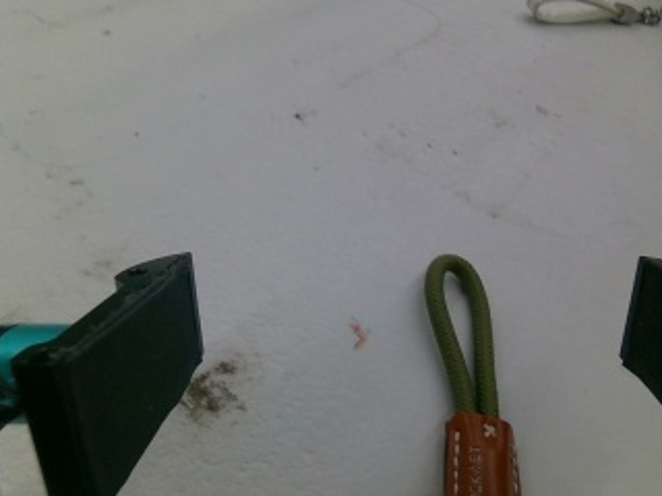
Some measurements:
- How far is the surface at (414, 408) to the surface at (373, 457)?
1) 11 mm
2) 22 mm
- 2) 22 mm
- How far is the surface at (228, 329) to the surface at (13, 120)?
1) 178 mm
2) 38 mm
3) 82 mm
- 1) 178 mm
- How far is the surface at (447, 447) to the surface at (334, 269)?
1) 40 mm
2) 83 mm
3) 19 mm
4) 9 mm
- 2) 83 mm
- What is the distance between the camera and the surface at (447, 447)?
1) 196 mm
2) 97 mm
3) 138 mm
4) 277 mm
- 3) 138 mm
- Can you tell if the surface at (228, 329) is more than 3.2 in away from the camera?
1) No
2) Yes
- 2) Yes
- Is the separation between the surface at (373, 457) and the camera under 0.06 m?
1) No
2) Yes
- 1) No
